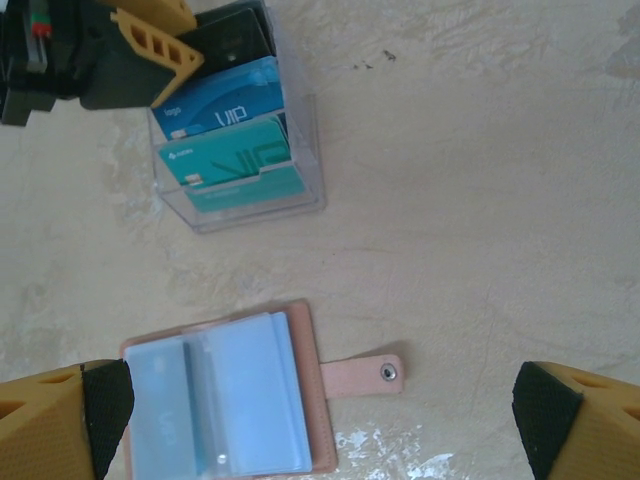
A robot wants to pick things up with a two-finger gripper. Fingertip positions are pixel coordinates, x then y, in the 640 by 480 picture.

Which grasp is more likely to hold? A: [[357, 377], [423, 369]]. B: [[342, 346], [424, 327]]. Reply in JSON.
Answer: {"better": "A", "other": "misses"}

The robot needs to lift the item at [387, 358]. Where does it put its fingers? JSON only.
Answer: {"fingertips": [[356, 376], [424, 369]]}

